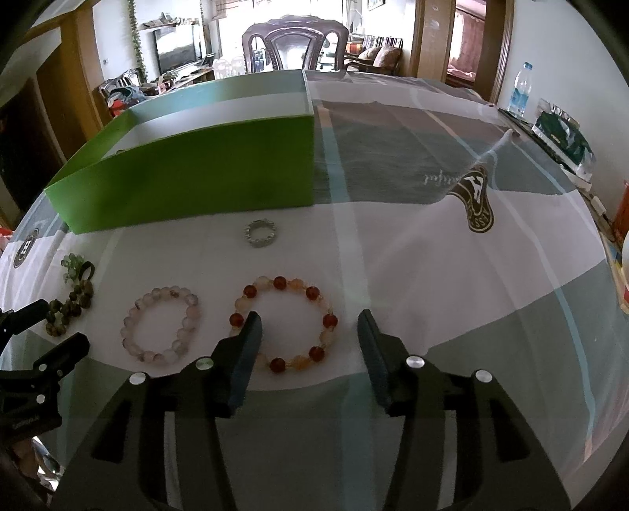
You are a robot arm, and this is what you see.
**Question:** Quick sanity check: point x=421, y=178 more than 20 inches out from the camera?
**Answer:** no

**Question:** In this picture, how far from the camera is point x=298, y=195?
**Answer:** roughly 6.8 inches

**Question:** Please estimate how far point x=230, y=342 lies from point x=213, y=252.
**Answer:** roughly 3.4 inches

**Question:** Please give distance of point x=298, y=195 from point x=421, y=178.
**Answer:** roughly 5.0 inches

**Question:** Please tell me the depth of point x=187, y=96 as seen from the camera.
**Answer:** roughly 10.0 inches

**Question:** Which is nearer to the camera, would you say: point x=230, y=342 or point x=213, y=252?
**Answer:** point x=230, y=342

**Question:** Depth reading at point x=214, y=295?
**Answer:** roughly 5.5 inches

